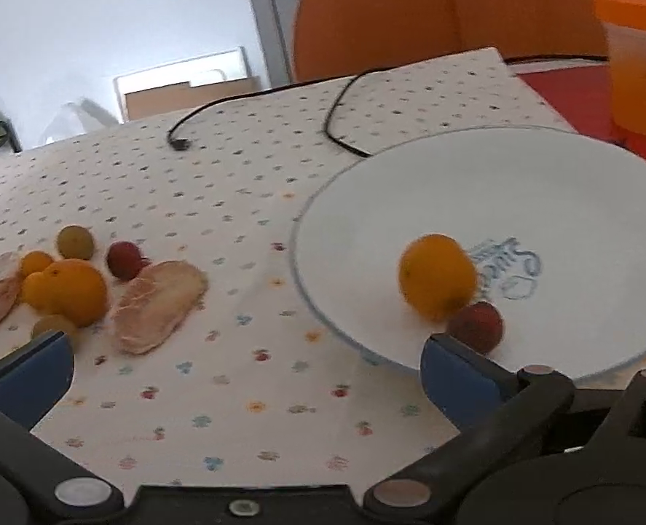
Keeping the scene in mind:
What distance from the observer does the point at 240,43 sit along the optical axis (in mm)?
1619

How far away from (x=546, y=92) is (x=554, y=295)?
0.944 ft

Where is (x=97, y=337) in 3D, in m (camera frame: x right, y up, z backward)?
(-0.122, -0.043, -0.278)

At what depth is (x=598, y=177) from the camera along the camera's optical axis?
275mm

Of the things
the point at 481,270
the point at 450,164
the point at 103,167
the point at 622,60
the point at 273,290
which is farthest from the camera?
the point at 103,167

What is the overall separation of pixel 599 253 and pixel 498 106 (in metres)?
0.221

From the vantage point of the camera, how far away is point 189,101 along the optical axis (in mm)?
1640

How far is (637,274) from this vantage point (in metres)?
0.225

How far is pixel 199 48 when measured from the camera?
161.8 cm

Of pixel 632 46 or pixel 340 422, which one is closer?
pixel 340 422

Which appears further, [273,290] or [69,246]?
[69,246]

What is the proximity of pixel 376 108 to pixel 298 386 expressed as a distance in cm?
30.2

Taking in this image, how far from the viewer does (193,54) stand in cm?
162.9

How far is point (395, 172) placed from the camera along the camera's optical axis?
0.312 m

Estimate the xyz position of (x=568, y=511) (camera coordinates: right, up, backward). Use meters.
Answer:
(0.030, -0.030, -0.055)

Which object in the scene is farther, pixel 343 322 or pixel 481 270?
pixel 481 270

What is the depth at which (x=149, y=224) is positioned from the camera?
1.208 ft

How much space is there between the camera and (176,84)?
164.0 centimetres

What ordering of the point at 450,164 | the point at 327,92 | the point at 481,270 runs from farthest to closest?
1. the point at 327,92
2. the point at 450,164
3. the point at 481,270

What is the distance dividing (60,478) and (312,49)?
662 millimetres

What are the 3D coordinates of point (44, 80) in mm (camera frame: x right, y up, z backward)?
(-957, 624, -1634)

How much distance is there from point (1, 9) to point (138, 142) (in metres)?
1.500

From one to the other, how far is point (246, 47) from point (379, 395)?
1.609 m
